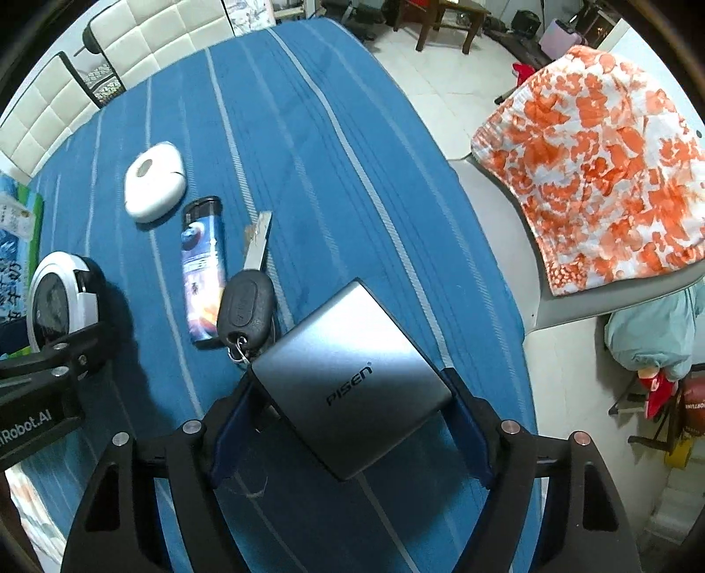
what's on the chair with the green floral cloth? The floral cloth is orange and white, not green.
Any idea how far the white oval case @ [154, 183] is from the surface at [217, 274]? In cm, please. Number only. 8.1
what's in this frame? A robot gripper's black fingers are around a grey metallic block on a blue striped tablecloth, with small everyday items nearby and chairs around the table.
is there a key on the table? Yes, there's a key with a black fob on the tablecloth.
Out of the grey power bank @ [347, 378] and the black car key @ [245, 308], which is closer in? grey power bank
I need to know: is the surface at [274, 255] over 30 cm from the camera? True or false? False.
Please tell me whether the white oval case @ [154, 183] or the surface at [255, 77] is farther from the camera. surface at [255, 77]
